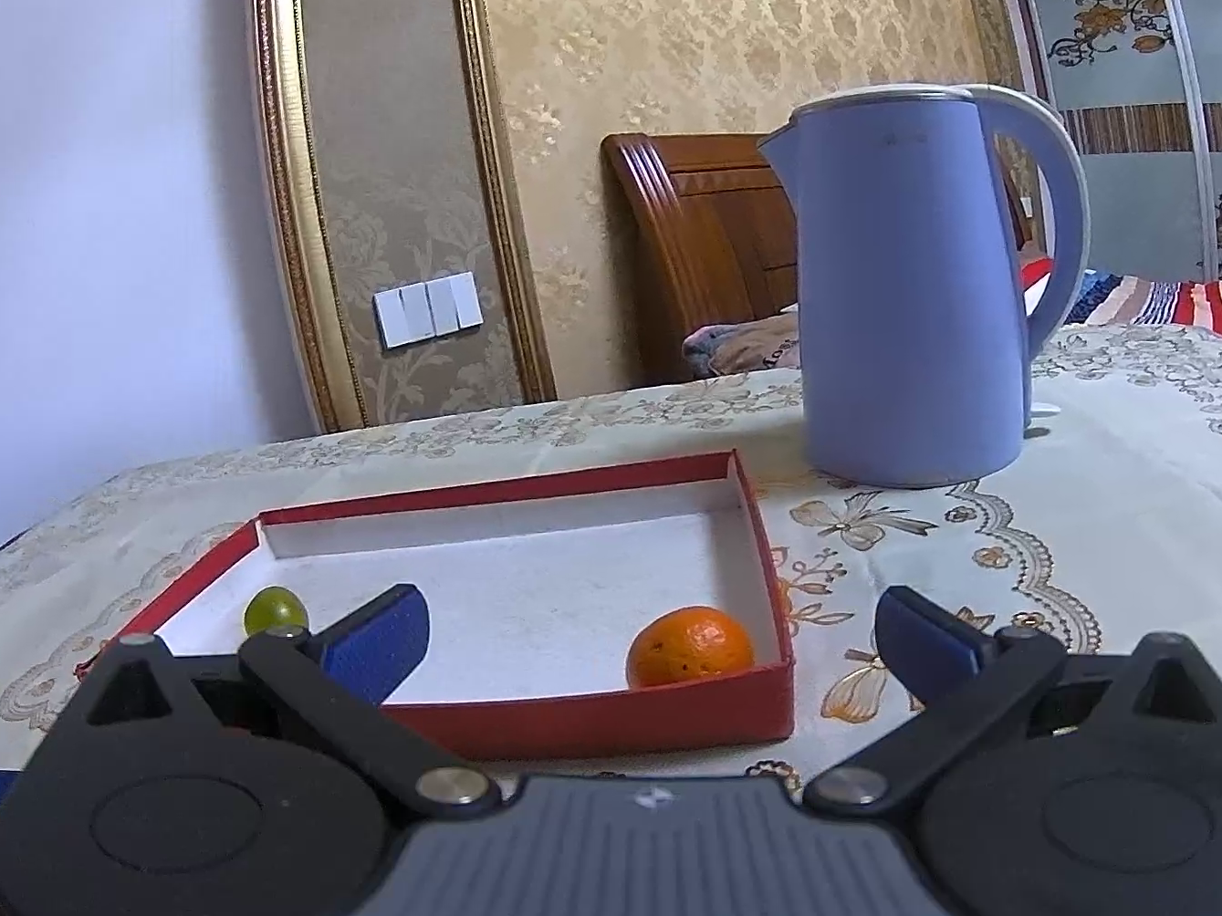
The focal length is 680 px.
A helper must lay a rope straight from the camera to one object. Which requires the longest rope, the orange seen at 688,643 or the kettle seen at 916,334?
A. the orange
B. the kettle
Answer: B.
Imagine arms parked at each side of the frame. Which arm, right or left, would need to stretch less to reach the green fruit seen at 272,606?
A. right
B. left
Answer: B.
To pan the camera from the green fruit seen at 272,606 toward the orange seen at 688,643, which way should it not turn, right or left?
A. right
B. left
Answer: B.
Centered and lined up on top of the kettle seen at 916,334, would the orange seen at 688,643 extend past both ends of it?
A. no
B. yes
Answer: A.
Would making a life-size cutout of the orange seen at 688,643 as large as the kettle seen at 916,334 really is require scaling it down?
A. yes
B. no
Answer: B.
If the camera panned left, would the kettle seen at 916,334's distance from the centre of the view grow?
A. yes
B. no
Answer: A.
